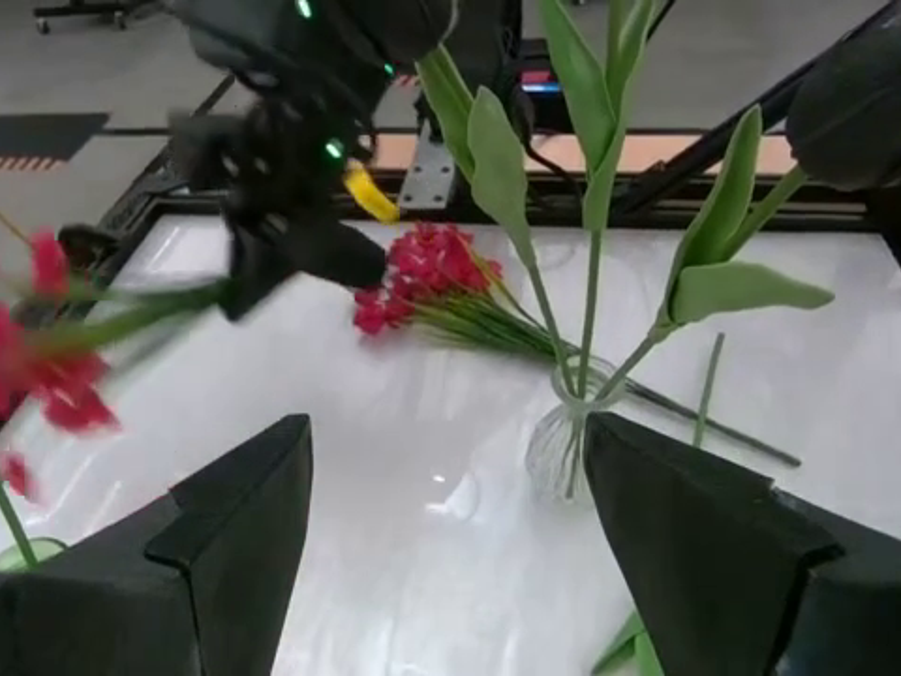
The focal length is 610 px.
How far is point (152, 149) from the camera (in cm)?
260.0
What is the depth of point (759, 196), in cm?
56.6
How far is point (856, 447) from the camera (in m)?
0.40
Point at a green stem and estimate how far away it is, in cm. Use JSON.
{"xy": [716, 350], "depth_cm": 46.8}
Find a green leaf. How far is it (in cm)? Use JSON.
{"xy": [500, 179], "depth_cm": 21.8}
